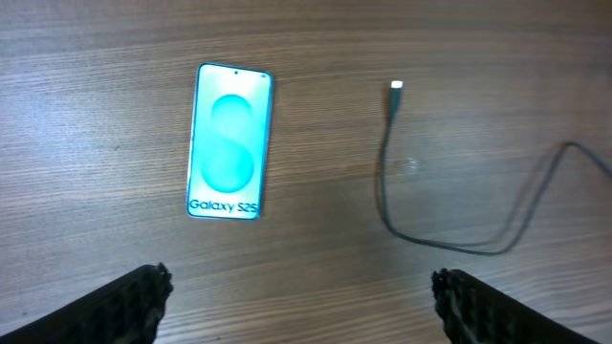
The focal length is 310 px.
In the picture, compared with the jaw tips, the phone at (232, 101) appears higher.
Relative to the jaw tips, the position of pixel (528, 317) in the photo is lower.
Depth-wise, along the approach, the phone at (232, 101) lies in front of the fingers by 8.7 in.
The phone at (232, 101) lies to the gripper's left.
